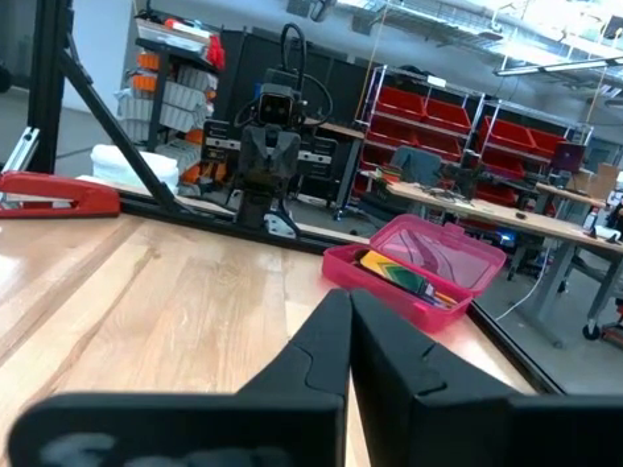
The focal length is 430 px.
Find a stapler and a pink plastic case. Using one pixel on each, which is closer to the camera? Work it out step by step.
Stapler: at (31, 195), depth ≈ 60.3 cm
Pink plastic case: at (458, 261), depth ≈ 76.8 cm
Comparison: 60.3 < 76.8
Answer: stapler
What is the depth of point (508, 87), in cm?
503.4
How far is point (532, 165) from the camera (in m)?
4.31
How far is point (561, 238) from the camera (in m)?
2.63
